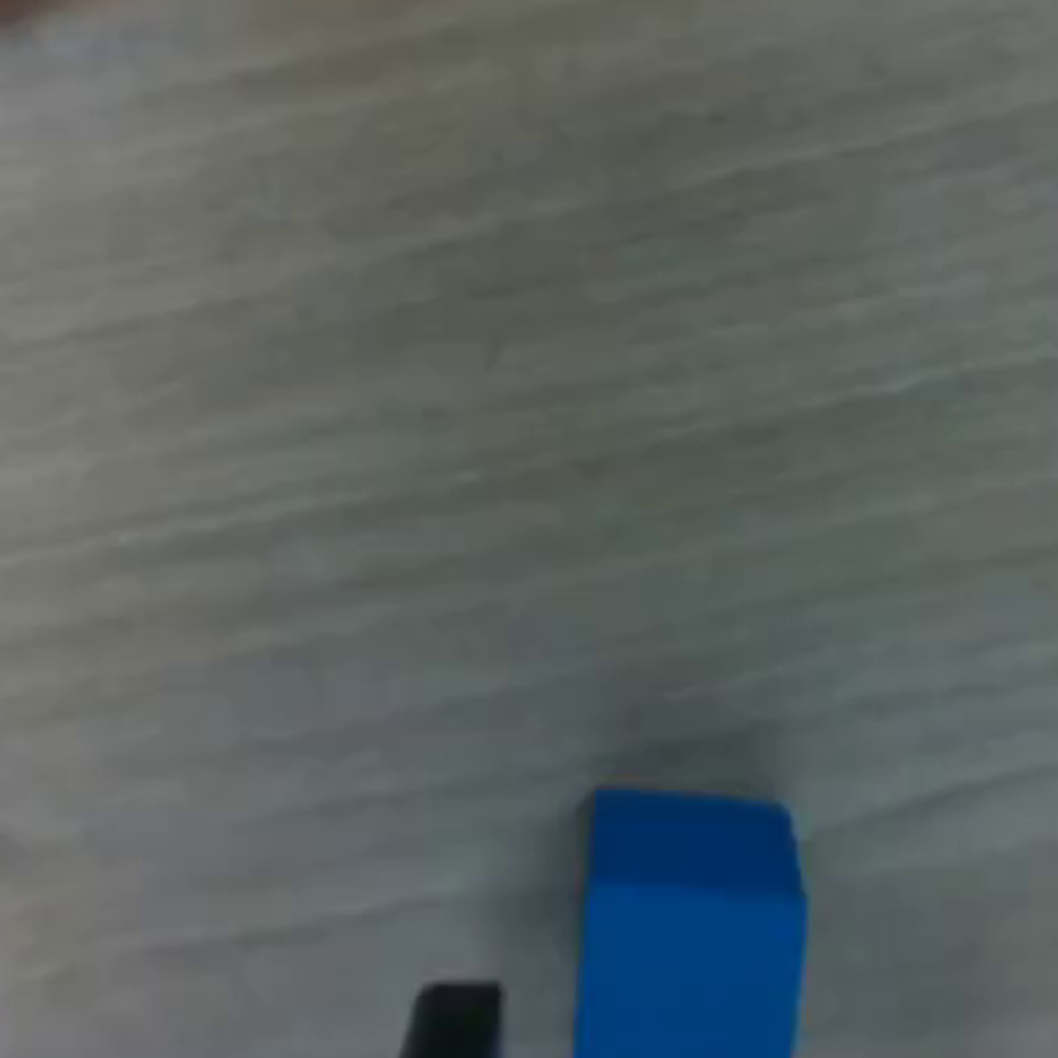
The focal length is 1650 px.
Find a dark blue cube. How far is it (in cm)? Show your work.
Position in the image: (696, 897)
Edges: (582, 932), (806, 950)
Span in pixels = √((806 - 582)² + (950 - 932)²) = 225 px
Physical span ≈ 2.6 cm
Distance = focal length · physical span / span in pixels = 1650 · 2.6 / 225 = 19.1 cm
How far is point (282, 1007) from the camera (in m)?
0.223
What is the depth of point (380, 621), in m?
0.210
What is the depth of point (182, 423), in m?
0.204
